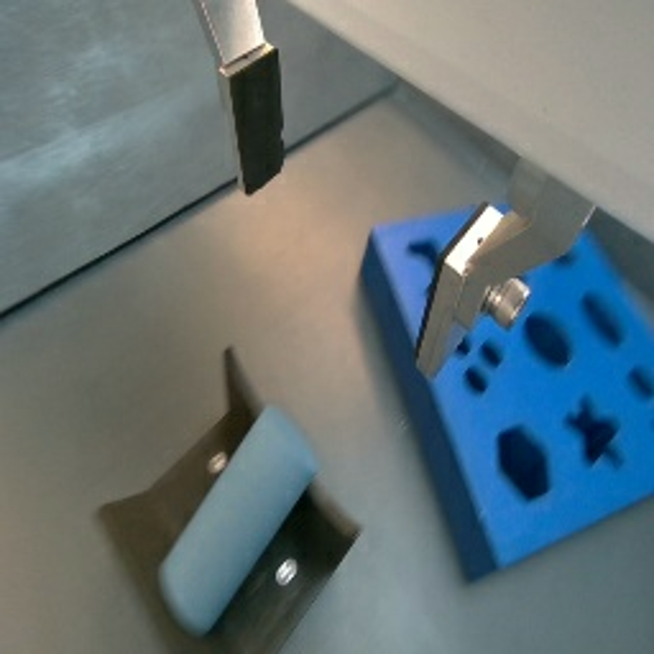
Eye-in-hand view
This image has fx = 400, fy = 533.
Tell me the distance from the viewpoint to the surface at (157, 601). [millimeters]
That's 229 millimeters.
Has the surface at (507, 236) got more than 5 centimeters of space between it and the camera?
yes
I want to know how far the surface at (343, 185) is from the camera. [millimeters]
About 463 millimeters from the camera.
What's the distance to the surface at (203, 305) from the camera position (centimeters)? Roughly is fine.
Looks like 36 centimeters.
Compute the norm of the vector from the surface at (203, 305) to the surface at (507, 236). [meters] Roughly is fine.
Best guess: 0.31 meters.
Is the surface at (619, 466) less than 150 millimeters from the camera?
no
